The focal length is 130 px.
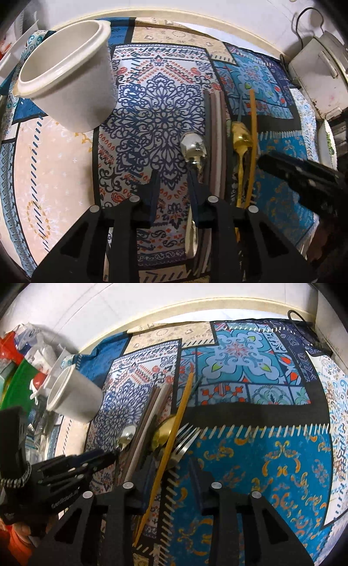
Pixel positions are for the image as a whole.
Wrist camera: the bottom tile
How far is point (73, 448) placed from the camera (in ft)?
0.771

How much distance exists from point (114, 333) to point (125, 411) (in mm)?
278

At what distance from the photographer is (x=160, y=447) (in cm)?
15.7

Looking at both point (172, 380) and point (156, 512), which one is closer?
point (156, 512)

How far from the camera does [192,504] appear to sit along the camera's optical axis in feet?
0.414

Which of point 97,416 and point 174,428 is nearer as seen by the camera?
point 174,428

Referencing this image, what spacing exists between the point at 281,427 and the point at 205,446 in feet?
0.312

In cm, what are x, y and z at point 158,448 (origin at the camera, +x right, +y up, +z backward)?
(-1.4, -2.5, -15.8)

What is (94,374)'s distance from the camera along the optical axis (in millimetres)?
299

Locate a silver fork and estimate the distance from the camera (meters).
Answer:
(184, 439), 0.151 meters

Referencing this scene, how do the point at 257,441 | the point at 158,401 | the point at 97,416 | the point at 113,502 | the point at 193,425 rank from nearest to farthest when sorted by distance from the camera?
the point at 113,502 < the point at 257,441 < the point at 193,425 < the point at 158,401 < the point at 97,416

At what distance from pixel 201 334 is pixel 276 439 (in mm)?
217

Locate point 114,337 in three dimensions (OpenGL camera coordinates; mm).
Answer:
(-159, 253, -295)

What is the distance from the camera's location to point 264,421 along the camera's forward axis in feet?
0.407

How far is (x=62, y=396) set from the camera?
158 millimetres

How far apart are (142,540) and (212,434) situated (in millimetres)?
165

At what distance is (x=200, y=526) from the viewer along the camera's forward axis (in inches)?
4.48

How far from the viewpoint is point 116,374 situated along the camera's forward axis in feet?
0.830
